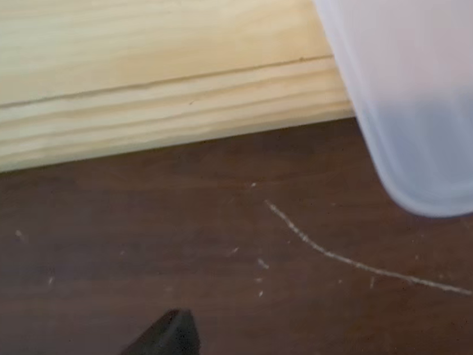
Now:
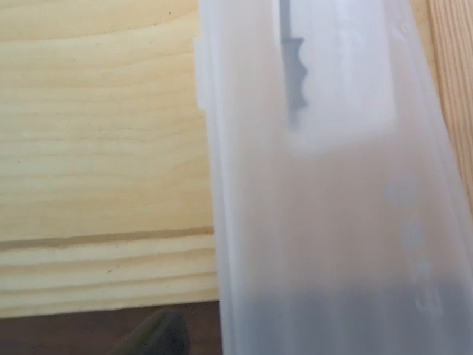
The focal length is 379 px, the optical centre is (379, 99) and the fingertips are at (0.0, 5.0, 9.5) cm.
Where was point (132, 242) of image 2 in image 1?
[207, 79]
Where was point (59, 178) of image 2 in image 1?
[131, 36]
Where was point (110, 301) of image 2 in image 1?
[196, 127]
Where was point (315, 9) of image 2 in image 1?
out of view
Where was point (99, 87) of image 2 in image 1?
out of view
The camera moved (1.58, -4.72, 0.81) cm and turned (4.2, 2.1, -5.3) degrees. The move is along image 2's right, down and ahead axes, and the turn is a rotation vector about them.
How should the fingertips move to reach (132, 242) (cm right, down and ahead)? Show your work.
In image 1: (207, 79)
Lens distortion: small
With the camera's turn undone = (207, 79) rotated by (-4.2, -2.1, 5.3) degrees = (192, 90)
Shift in y = 90 - 242 = -152 px
Pixels from centre = 90 - 99 = -9 px
Depth = (focal length × move down - pixels from centre × move ahead) / shift = (379 × (-4.72) - (-9) × 0.81) / (-152) = (-1788.88 - (-7.29)) / (-152) = -1781.59 / (-152) = 11.7 cm
Right of the camera ≈ -7.7 cm
Down from the camera ≈ 4.1 cm
From the fingertips = (right, down, depth) - fingertips = (-7.7, 4.1, 11.7) - (0.0, 5.0, 9.5) = (-7.7, -0.9, 2.2) cm
Between the fingers? no
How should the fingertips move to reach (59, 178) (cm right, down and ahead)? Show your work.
In image 1: (131, 36)
Lens distortion: small
With the camera's turn undone = (131, 36) rotated by (-4.2, -2.1, 5.3) degrees = (120, 40)
Shift in y = 40 - 178 = -138 px
Pixels from centre = 40 - 99 = -59 px
Depth = (focal length × move down - pixels from centre × move ahead) / shift = (379 × (-4.72) - (-59) × 0.81) / (-138) = (-1788.88 - (-47.79)) / (-138) = -1741.09 / (-138) = 12.6 cm
Right of the camera ≈ -10.7 cm
Down from the camera ≈ 2.4 cm
From the fingertips = (right, down, depth) - fingertips = (-10.7, 2.4, 12.6) - (0.0, 5.0, 9.5) = (-10.7, -2.6, 3.1) cm
Between the fingers? no
